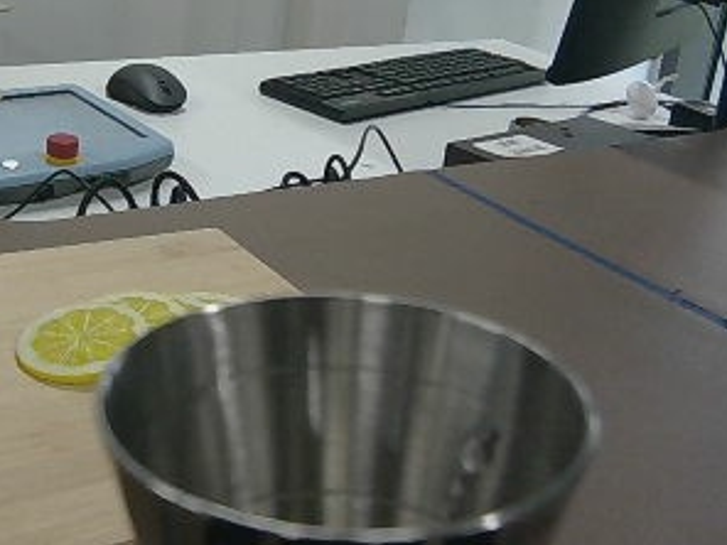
farther from camera: the spot at 18,524 or the spot at 531,92? Format: JSON
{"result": "spot at 531,92"}

From this vantage point, how far off is the spot at 77,266? Measure in mm. Format: JSON
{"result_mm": 587}

How far is the spot at 399,158 from the spot at 82,352? Measure in mm. Format: JSON
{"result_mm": 753}

